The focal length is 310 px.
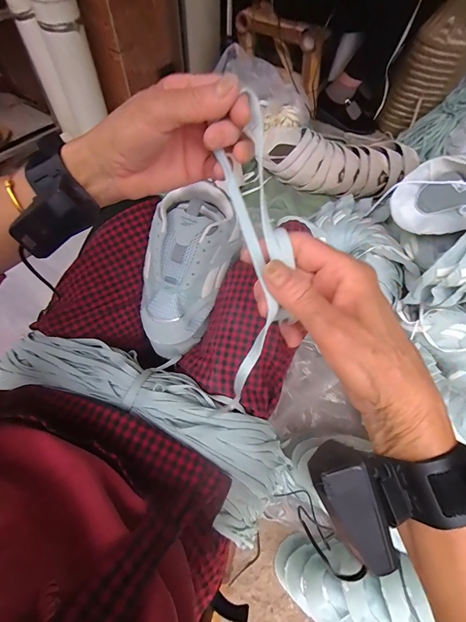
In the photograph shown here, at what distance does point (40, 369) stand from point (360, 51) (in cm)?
129.8

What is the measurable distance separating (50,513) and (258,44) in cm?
129.2

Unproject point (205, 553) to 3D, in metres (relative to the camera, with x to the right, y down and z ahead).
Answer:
(-0.029, 0.256, 0.324)

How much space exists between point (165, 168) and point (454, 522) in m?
0.297

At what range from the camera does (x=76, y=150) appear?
0.229 metres

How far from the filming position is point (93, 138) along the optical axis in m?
0.222

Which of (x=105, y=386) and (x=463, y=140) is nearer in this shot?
(x=105, y=386)

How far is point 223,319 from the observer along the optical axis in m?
0.387

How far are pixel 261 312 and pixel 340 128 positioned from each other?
1.226 m

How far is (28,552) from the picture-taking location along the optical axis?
7.11 inches

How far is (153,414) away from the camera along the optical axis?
332 millimetres

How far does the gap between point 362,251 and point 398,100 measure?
2.166 feet

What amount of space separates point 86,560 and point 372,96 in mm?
1448

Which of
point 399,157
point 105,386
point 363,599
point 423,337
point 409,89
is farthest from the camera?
point 409,89

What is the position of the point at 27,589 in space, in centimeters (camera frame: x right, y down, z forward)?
(-11.0, 14.9, 16.4)

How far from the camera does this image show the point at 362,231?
0.760 meters

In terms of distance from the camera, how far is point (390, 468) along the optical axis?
17.8cm

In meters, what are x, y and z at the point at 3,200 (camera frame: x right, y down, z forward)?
(-0.192, -0.092, 0.257)

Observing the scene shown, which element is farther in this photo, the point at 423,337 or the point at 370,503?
the point at 423,337

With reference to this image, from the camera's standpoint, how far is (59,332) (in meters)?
0.397

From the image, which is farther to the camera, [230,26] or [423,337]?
[230,26]

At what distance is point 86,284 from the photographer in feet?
1.350

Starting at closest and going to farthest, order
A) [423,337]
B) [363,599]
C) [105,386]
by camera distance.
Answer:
[105,386], [363,599], [423,337]
